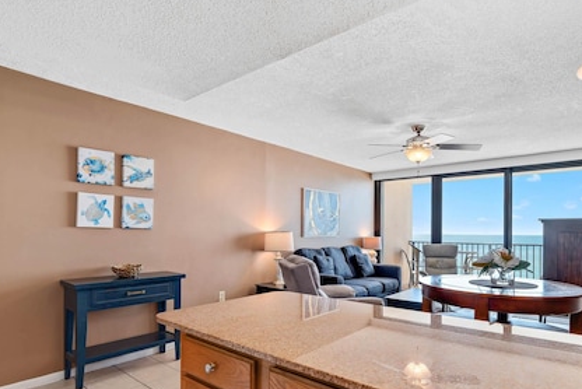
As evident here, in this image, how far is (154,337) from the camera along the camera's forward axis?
3155 millimetres

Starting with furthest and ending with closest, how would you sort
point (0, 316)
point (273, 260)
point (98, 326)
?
point (273, 260), point (98, 326), point (0, 316)

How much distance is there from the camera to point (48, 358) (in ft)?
8.95

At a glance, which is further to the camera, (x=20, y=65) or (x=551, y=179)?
(x=551, y=179)

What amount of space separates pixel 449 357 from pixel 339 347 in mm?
307

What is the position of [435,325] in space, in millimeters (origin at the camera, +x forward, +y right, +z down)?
(1301, 542, 495)

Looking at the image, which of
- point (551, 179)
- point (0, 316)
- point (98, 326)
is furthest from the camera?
point (551, 179)

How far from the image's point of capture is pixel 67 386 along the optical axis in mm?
2654

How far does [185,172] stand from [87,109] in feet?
3.50

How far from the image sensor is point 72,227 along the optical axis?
2.98m

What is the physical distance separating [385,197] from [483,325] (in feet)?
20.3

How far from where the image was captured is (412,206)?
7.47 m

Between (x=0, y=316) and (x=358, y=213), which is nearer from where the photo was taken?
(x=0, y=316)

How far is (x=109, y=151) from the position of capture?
3.27 m

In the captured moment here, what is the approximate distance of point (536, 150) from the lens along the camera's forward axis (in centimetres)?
529

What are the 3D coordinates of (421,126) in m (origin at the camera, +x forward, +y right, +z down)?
(4.10, 1.44, -0.72)

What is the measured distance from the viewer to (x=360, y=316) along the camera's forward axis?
1449mm

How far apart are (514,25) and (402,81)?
0.87m

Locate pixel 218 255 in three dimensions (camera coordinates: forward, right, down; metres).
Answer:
(4.15, -0.85, 0.74)

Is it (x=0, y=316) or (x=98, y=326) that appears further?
(x=98, y=326)

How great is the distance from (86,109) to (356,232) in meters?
4.85

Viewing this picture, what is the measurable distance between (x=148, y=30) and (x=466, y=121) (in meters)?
3.27

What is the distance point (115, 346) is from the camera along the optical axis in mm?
2915
